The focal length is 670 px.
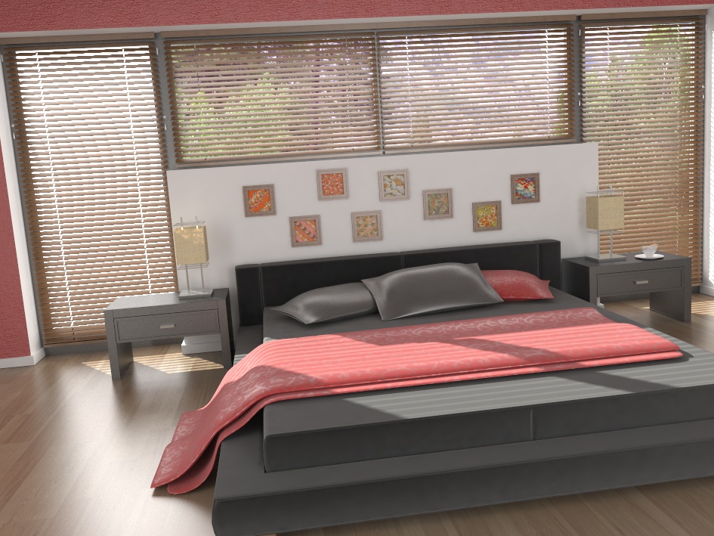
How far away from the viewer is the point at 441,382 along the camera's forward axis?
2.60 m

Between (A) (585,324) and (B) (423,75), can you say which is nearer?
(A) (585,324)

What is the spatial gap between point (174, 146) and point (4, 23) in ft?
4.02

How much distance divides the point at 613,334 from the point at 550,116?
2362 millimetres

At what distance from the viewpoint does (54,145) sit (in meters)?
4.40

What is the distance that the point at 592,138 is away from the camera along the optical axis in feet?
16.0

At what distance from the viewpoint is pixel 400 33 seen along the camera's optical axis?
4577mm

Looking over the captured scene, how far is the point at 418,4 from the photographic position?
440cm

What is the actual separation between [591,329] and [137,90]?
3.25 m

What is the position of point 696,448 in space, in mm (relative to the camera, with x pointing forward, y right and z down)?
(2246, 1131, 602)

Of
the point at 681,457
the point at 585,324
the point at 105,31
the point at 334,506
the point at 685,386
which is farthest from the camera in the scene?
the point at 105,31

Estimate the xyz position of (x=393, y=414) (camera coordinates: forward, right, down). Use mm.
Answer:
(2311, 125, 505)

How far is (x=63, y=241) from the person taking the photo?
449 cm

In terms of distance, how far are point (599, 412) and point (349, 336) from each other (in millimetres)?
1271

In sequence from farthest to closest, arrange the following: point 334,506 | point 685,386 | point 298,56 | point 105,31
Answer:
point 298,56, point 105,31, point 685,386, point 334,506

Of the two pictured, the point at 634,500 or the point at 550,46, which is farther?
the point at 550,46

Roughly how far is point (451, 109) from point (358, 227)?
3.59 ft

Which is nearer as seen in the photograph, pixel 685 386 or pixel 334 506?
pixel 334 506

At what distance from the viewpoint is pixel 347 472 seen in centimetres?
217

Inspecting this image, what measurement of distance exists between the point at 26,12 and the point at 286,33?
63.3 inches

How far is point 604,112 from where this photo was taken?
16.2ft

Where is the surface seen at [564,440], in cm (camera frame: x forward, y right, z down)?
(231, 71, 59)

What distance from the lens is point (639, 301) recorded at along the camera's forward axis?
200 inches
